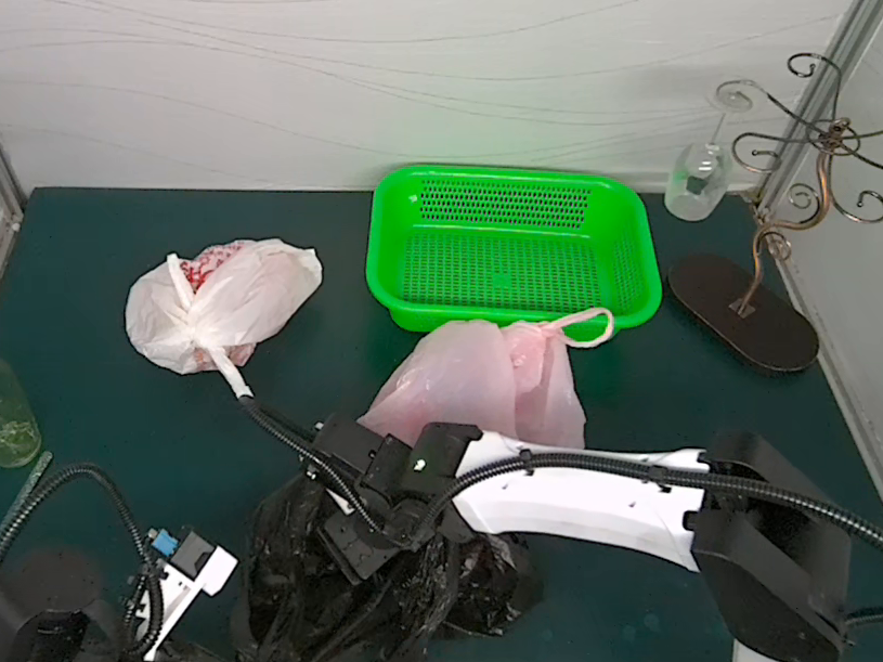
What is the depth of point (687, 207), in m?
0.99
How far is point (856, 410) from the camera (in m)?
1.06
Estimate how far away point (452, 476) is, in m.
0.60
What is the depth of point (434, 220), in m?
1.19
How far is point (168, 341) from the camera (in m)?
0.94
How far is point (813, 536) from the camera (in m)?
0.50
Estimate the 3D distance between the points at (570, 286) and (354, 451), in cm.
57.0
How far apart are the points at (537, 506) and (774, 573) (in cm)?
14.7
